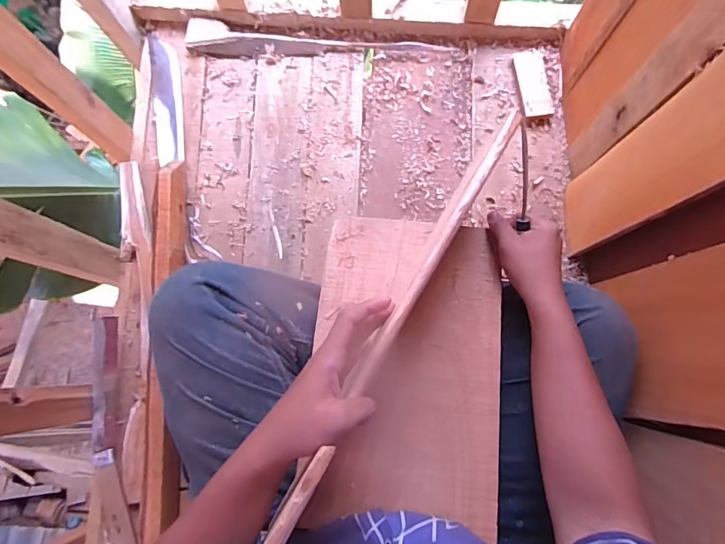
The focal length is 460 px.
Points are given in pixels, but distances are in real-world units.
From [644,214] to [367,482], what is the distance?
0.427 m

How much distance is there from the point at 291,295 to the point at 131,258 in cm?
34.2

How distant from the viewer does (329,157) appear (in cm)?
75.2

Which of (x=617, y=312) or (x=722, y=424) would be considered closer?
(x=722, y=424)

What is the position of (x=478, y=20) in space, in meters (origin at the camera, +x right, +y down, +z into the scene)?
(0.189, -0.406, 0.735)

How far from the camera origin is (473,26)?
748mm

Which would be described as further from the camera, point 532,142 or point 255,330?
point 532,142

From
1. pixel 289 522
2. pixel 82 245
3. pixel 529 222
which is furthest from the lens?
pixel 82 245

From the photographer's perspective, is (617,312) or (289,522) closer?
(289,522)

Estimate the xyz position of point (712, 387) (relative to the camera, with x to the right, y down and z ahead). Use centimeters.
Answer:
(31.9, 10.5, 40.2)

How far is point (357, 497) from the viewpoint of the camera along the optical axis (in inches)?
18.22

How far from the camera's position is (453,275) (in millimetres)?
523

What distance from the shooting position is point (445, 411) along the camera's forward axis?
486mm

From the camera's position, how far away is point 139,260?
2.381 ft

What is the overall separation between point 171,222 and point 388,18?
47.4cm

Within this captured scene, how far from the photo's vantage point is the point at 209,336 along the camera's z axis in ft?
1.556

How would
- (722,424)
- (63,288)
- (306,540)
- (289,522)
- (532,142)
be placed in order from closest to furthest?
(289,522)
(722,424)
(306,540)
(532,142)
(63,288)

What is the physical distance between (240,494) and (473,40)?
29.51 inches

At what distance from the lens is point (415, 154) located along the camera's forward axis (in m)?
0.750

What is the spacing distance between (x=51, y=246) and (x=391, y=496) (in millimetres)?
507

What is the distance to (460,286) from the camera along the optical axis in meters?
0.519

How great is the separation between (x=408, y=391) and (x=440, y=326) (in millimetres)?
79

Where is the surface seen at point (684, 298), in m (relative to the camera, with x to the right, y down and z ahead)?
(0.320, 0.027, 0.440)
